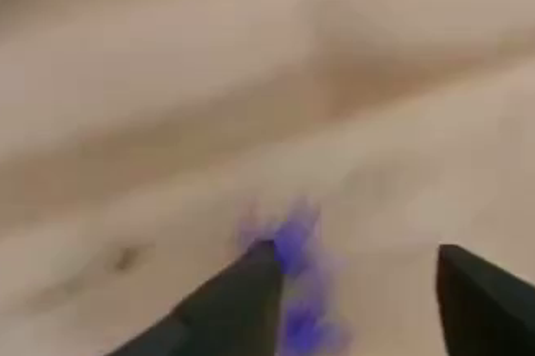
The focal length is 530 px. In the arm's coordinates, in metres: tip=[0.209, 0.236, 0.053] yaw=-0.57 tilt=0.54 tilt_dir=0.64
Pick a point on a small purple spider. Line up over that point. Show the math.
Small purple spider: at (310, 337)
Where the gripper would land: (310, 268)
Offset right in the image ~ 0.000 m
Offset up in the image ~ -0.021 m
Image right, in the arm's axes = (cos(yaw), sin(yaw)) = (cos(-0.57), sin(-0.57)) = (0.842, -0.540)
Image up, in the arm's axes = (-sin(yaw), cos(yaw)) = (0.540, 0.842)
Move = offset right * image right + offset up * image up = 0.000 * (0.842, -0.540) + (-0.021) * (0.540, 0.842) = (-0.011, -0.018) m
New position = tip + move = (0.209, 0.236) + (-0.011, -0.018) = (0.198, 0.218) m
Distance to move = sqrt((-0.011)**2 + (-0.018)**2) = 0.021 m
Lined up already (within 0.02 m)? 0.021 >= 0.02, so no
